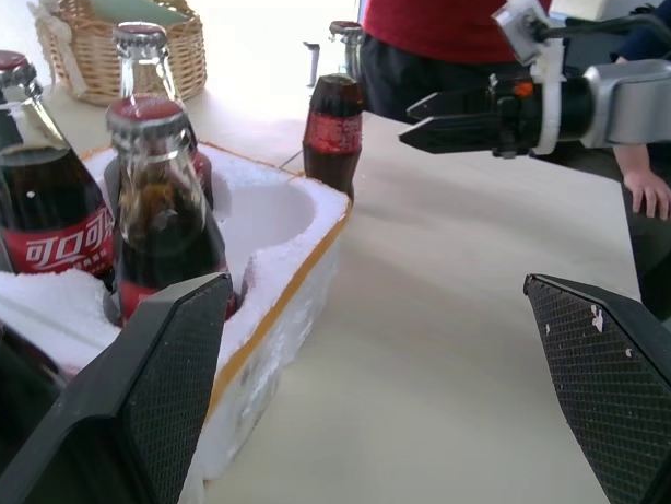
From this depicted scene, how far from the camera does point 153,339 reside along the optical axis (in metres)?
0.066

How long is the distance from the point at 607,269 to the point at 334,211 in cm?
31.2

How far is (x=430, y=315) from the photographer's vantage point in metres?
0.340

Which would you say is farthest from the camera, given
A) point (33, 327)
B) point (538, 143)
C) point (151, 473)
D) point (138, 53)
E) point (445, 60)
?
point (445, 60)

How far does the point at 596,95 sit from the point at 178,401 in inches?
13.83

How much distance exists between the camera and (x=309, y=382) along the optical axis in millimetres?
282

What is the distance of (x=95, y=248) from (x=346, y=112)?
0.233 m

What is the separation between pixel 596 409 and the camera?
7.4cm

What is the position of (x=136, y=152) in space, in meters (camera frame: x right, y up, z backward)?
(-0.072, 0.036, -0.157)

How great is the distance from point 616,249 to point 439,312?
247 millimetres

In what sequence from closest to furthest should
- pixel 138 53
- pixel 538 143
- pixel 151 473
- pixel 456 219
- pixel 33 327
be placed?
pixel 151 473, pixel 33 327, pixel 138 53, pixel 538 143, pixel 456 219

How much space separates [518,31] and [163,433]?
335mm

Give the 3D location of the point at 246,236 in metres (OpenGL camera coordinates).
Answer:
(-0.057, 0.010, -0.276)

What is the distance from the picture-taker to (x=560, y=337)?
0.287ft

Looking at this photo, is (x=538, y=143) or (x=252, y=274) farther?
(x=538, y=143)

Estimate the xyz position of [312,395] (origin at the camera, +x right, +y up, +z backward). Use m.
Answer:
(-0.015, -0.091, -0.274)

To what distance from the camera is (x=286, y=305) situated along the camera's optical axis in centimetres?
22.3

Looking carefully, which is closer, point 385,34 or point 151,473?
point 151,473

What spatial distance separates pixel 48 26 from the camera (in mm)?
515

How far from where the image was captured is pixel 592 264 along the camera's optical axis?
427mm

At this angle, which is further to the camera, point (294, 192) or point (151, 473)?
point (294, 192)

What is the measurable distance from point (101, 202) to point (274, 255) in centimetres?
9.4

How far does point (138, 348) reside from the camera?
65 millimetres
